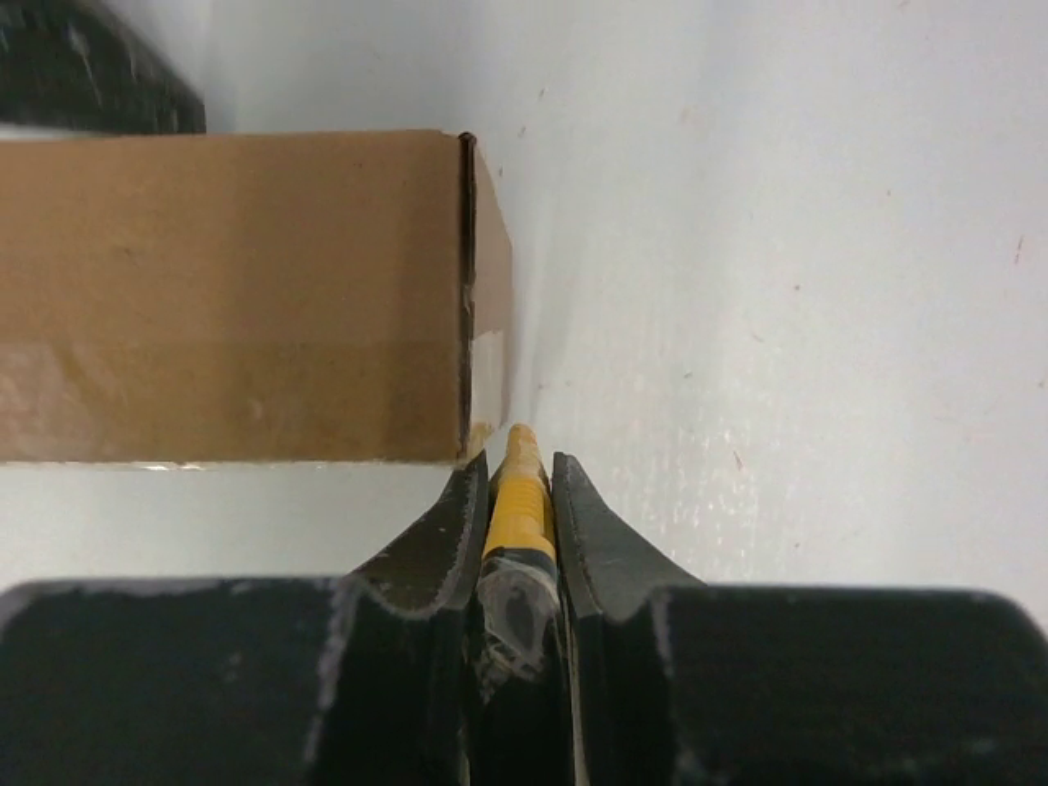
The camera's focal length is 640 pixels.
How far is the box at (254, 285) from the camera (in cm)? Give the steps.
Physical size ≈ 6.0 cm
Edges: (254, 136), (256, 460)
Apparent size = sqrt((256 - 254)^2 + (460 - 136)^2) = 324 px
Depth = focal length * physical size / apparent size = 640 * 6.0 / 324 = 11.9 cm
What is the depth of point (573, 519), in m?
0.10
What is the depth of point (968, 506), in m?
0.21
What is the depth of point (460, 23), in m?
0.22
